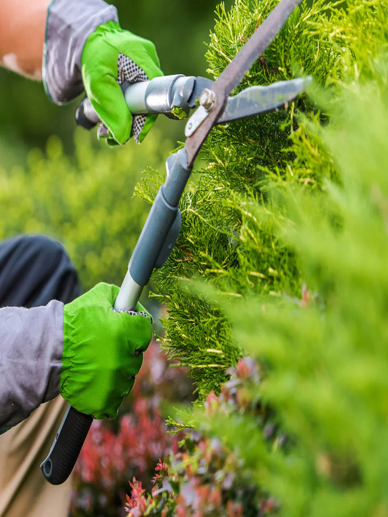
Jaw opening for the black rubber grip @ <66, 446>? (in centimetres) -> About 2.7cm.
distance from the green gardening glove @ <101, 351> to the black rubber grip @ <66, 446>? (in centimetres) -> About 11.0cm.
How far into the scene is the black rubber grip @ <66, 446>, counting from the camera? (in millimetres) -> About 713mm.
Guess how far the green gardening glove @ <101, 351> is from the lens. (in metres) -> About 0.679m.
